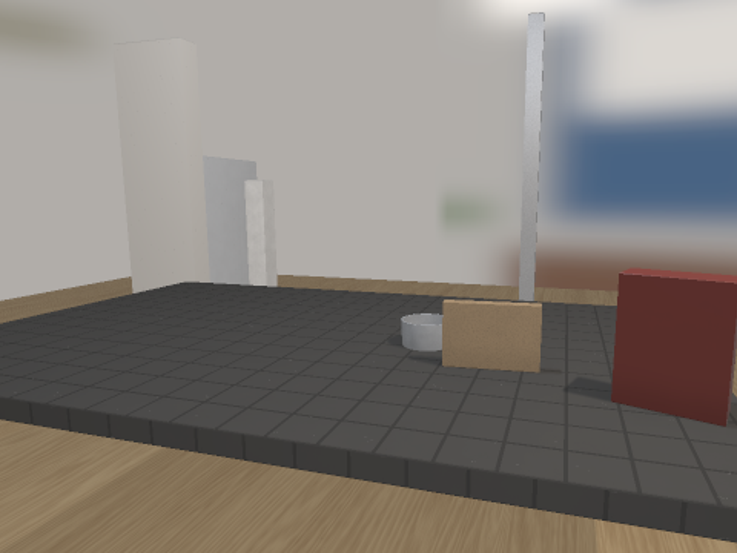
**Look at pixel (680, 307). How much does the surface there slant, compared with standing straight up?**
0°

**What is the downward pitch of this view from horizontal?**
9°

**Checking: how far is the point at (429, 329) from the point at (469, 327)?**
94 mm

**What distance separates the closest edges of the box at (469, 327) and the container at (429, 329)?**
55 mm

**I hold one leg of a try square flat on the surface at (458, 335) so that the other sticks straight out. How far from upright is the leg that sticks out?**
90°

